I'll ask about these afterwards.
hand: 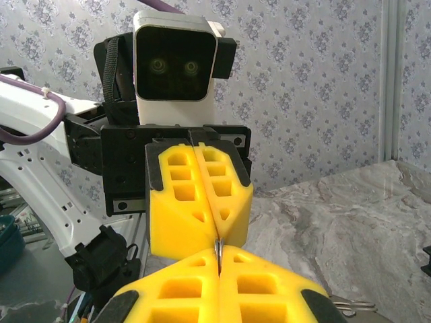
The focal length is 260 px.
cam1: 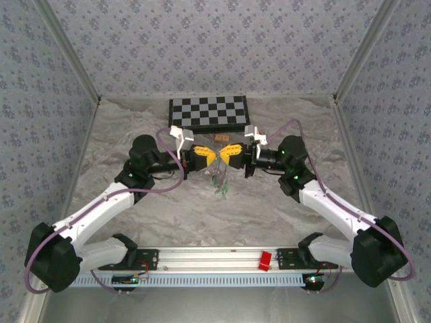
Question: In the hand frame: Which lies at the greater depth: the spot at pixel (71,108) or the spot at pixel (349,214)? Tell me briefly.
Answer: The spot at pixel (349,214) is further.

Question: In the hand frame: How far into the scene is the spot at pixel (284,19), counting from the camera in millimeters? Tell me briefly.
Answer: It's about 647 millimeters away.

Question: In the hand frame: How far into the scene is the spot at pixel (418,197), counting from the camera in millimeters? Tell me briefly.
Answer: 579 millimeters from the camera.

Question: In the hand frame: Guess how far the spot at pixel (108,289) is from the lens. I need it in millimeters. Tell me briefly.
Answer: The depth is 440 millimeters.

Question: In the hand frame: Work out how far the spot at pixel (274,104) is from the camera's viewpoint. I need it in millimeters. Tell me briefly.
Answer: Roughly 718 millimeters from the viewpoint.

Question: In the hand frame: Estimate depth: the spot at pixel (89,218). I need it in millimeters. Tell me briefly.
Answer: 431 millimeters or so.

